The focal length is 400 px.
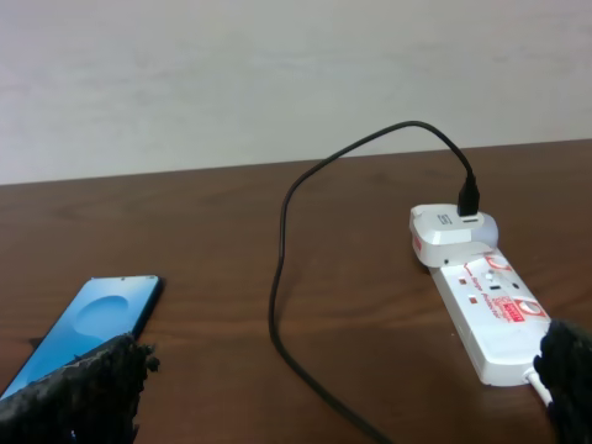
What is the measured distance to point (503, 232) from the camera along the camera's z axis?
395 mm

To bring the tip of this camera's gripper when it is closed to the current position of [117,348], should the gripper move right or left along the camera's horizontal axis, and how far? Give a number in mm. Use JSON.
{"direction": "left", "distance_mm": 48}

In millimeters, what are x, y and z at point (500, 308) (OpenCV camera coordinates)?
(148, 63, 278)

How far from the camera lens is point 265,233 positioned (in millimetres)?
445

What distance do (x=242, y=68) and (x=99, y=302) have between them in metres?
0.340

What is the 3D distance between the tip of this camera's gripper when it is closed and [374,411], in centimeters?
18.4

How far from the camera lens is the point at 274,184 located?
54.3 centimetres

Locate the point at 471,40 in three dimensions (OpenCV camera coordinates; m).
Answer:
(0.231, -0.239, 0.505)

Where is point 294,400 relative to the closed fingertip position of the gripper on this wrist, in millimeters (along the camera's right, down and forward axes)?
(-9, 84, 172)

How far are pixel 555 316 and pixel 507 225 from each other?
0.132m

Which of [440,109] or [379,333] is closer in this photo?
[379,333]

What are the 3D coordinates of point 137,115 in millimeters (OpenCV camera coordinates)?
(-219, -149, 575)

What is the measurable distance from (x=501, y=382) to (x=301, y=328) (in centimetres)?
14.9

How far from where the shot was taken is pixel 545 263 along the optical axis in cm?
34.8

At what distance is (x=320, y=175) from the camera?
0.550 metres

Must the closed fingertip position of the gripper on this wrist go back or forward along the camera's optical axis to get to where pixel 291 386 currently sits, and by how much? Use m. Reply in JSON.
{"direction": "forward", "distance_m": 0.182}

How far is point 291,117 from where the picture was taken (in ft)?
1.862

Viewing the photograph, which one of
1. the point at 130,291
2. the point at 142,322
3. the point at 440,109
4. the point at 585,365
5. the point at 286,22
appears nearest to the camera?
the point at 585,365

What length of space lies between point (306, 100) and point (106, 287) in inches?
13.53

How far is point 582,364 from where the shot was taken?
2.81 inches

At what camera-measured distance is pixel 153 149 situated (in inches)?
23.64

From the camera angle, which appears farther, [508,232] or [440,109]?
[440,109]

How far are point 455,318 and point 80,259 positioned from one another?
381mm

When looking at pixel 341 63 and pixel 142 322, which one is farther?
pixel 341 63

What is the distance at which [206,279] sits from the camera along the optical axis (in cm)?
38.9

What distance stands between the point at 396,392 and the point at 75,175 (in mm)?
569

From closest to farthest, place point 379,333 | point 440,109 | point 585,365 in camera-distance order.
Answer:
point 585,365
point 379,333
point 440,109
